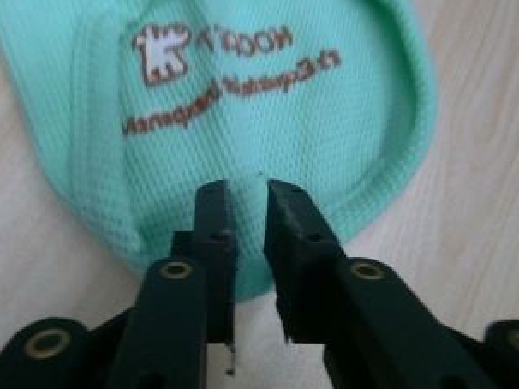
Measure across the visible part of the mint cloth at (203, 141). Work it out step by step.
True span: about 13.2 cm
Opposite edges: (33, 141), (429, 141)
Apparent span = 429 - 33 = 396 px
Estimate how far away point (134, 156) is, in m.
0.100
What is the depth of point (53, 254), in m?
0.110
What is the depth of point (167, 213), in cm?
9.8
